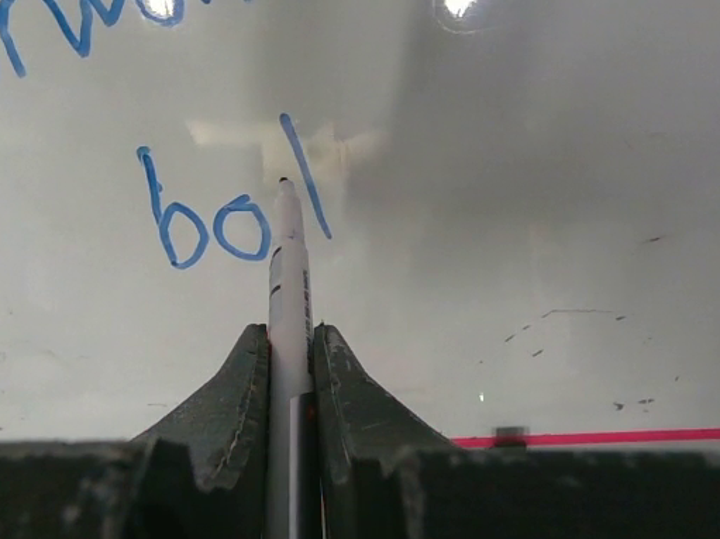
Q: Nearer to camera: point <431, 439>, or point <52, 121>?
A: point <431, 439>
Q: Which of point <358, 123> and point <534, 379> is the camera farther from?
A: point <534, 379>
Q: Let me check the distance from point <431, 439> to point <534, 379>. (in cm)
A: 18.5
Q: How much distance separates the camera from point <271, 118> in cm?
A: 19.2
